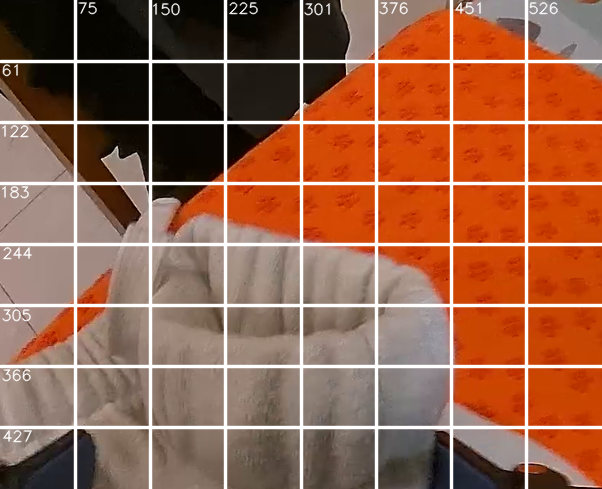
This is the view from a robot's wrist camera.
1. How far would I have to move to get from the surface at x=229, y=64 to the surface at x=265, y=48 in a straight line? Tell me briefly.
It comes to 3.8 centimetres.
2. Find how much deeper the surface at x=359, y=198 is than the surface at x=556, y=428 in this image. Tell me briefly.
5.9 centimetres.
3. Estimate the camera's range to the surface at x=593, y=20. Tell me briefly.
Approximately 35.9 centimetres.
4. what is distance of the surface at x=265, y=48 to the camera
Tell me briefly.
I'd estimate 49.8 centimetres.
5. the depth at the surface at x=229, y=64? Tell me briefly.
About 49.5 centimetres.
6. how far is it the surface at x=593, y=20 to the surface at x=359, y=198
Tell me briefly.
They're about 25.8 centimetres apart.
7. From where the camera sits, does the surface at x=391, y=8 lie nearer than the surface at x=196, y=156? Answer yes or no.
No.
